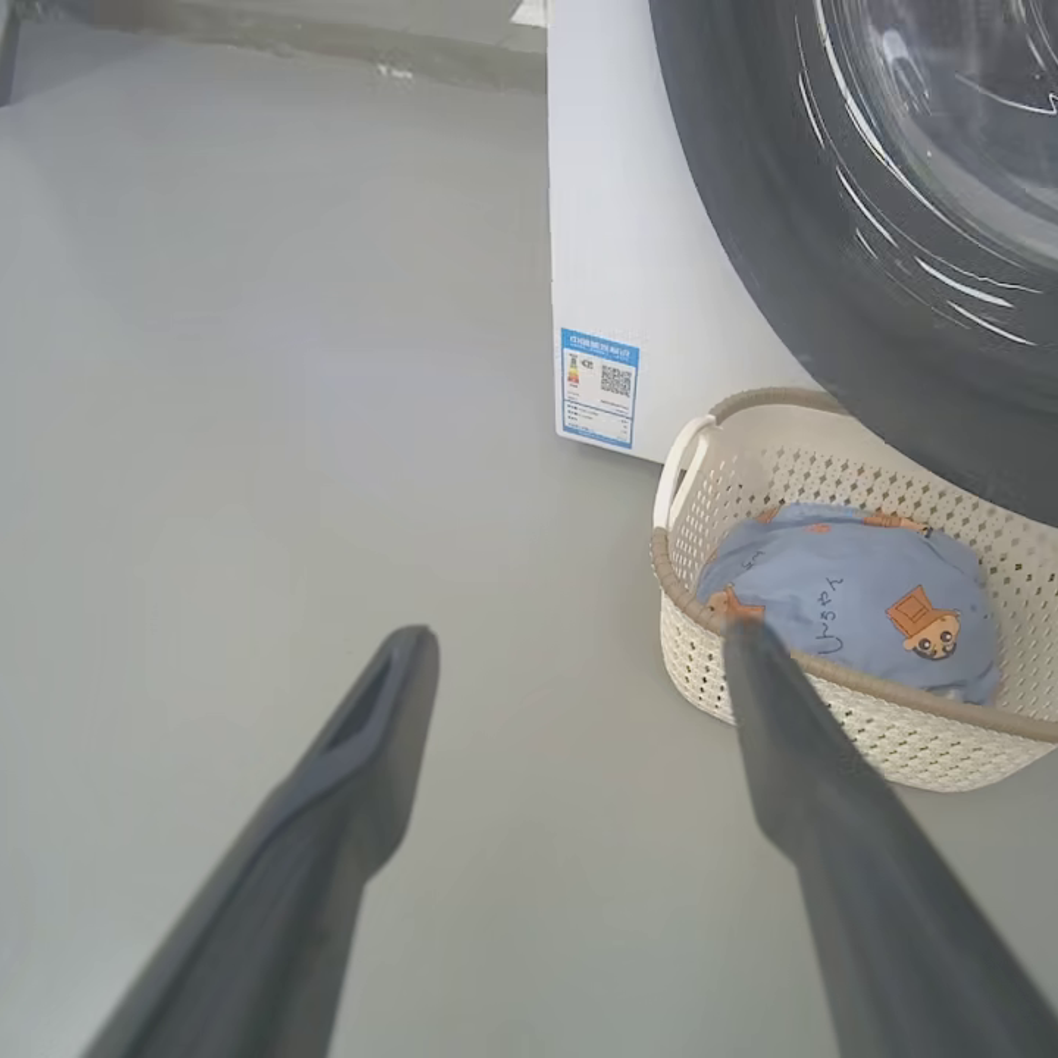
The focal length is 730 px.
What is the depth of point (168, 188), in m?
0.936
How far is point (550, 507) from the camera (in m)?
0.618
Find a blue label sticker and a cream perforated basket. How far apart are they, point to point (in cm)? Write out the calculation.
Blue label sticker: at (598, 365), depth ≈ 56.7 cm
Cream perforated basket: at (769, 453), depth ≈ 54.7 cm
Offset across the image ≈ 14.6 cm
Depth offset = 56.7 - 54.7 = 2.0 cm
Total distance = √(offset across the image² + depth offset²) = √(14.6² + 2.0²) = 14.7 cm
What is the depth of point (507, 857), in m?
0.438
